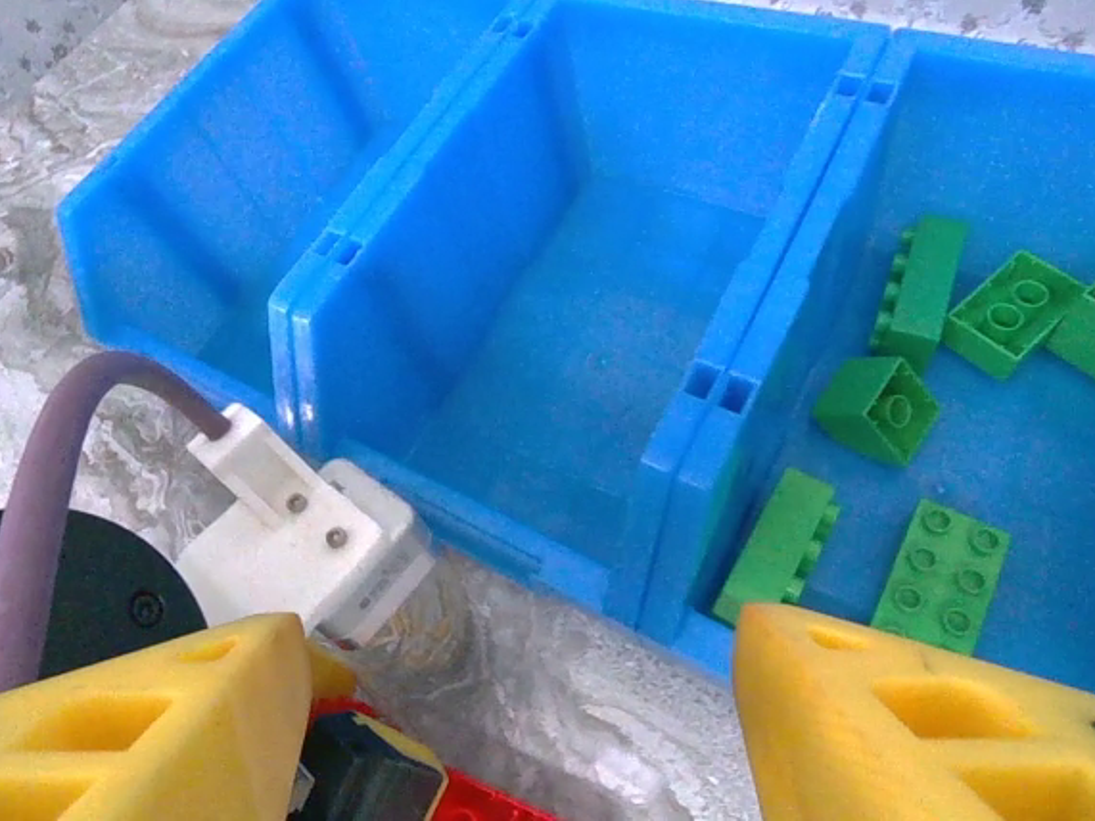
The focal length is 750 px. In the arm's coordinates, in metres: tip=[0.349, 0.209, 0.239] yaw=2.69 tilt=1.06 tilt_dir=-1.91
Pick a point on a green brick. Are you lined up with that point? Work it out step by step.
Green brick: at (879, 409)
Where the gripper would land if lowered vertically: (648, 794)
Gap right in the picture ≈ 0.110 m
Gap up in the picture ≈ 0.129 m
Picture right, in the arm's axes = (cos(yaw), sin(yaw)) = (cos(2.69), sin(2.69)) = (-0.900, 0.436)
Picture up, in the arm's axes = (-sin(yaw), cos(yaw)) = (-0.436, -0.900)
Move = gap right × picture right + gap up × picture up = 0.110 × (-0.900, 0.436) + 0.129 × (-0.436, -0.900) = (-0.155, -0.068) m
New position = tip + move = (0.349, 0.209) + (-0.155, -0.068) = (0.194, 0.141) m
Distance to move = √((-0.155)² + (-0.068)²) = 0.169 m
Lined up (within 0.02 m)? 0.169 ≥ 0.02, so no
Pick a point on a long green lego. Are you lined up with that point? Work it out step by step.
Long green lego: at (917, 298)
Where the gripper would land if lowered vertically: (648, 794)
Gap right in the picture ≈ 0.134 m
Gap up in the picture ≈ 0.172 m
Picture right, in the arm's axes = (cos(yaw), sin(yaw)) = (cos(2.69), sin(2.69)) = (-0.900, 0.436)
Picture up, in the arm's axes = (-sin(yaw), cos(yaw)) = (-0.436, -0.900)
Move = gap right × picture right + gap up × picture up = 0.134 × (-0.900, 0.436) + 0.172 × (-0.436, -0.900) = (-0.196, -0.096) m
New position = tip + move = (0.349, 0.209) + (-0.196, -0.096) = (0.153, 0.113) m
Distance to move = √((-0.196)² + (-0.096)²) = 0.218 m
Lined up (within 0.02 m)? 0.218 ≥ 0.02, so no
